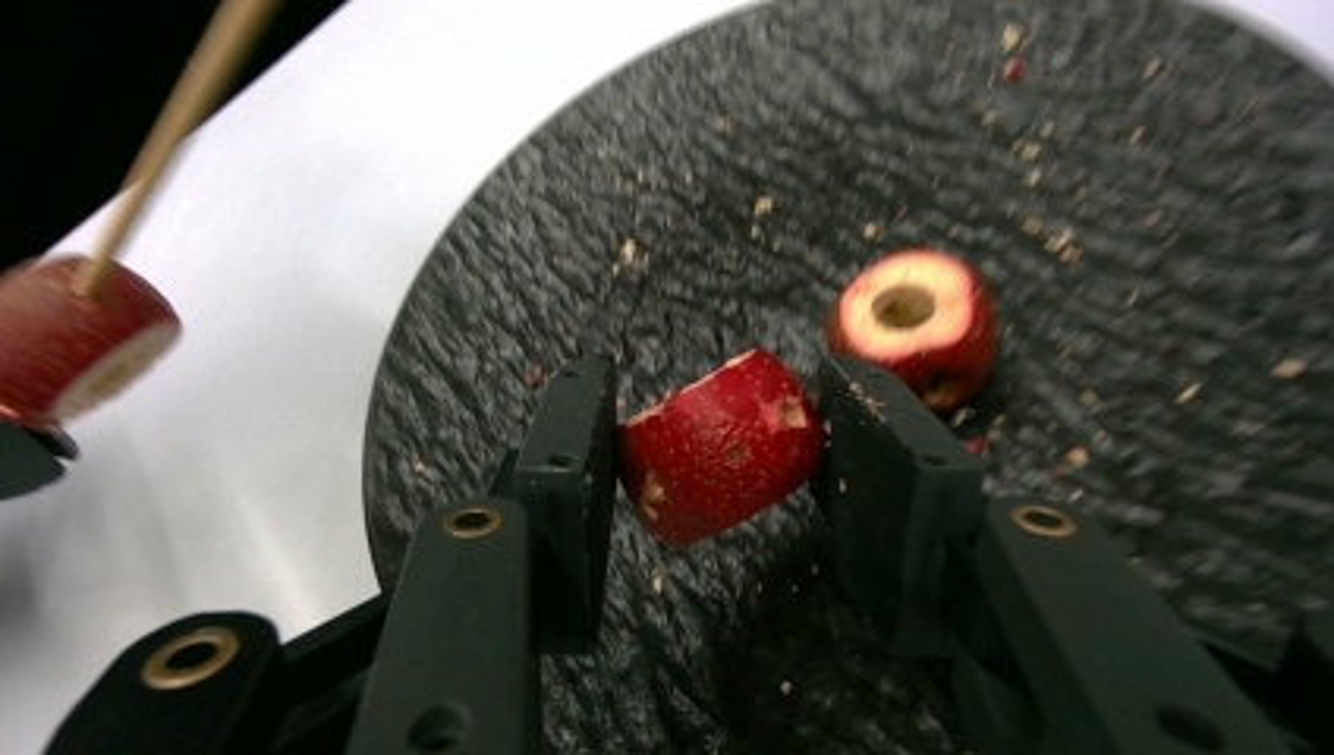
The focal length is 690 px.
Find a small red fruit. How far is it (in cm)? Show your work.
Pixel: (718, 448)
Endpoints: (634, 503), (807, 400)
Size in pixels = √((807 - 634)² + (503 - 400)²) = 201 px
True size ≈ 2.9 cm
Distance = focal length × true size / size in pixels = 690 × 2.9 / 201 = 10.0 cm
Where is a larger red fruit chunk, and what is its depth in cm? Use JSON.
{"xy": [80, 344], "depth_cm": 10.0}
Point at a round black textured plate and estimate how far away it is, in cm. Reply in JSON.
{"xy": [822, 136], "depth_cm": 17.7}
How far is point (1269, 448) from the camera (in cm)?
9.8
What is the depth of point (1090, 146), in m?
0.140
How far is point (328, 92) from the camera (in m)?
0.361
